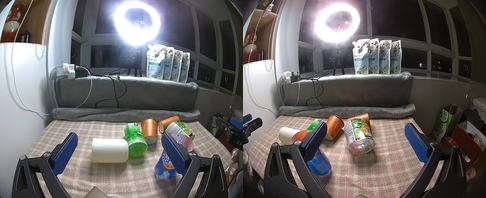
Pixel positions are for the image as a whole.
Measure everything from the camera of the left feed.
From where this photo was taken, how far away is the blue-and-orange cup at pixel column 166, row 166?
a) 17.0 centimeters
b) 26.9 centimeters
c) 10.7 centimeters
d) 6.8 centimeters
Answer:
a
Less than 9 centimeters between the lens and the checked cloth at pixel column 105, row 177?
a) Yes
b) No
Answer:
b
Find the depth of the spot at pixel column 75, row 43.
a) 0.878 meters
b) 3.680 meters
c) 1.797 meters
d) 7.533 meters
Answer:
a
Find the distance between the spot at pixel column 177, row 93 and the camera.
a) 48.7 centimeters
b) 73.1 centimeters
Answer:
a
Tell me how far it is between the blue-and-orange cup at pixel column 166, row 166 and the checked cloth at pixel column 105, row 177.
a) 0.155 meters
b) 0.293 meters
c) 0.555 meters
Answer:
a
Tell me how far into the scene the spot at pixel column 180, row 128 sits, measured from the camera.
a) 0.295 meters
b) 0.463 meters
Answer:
a
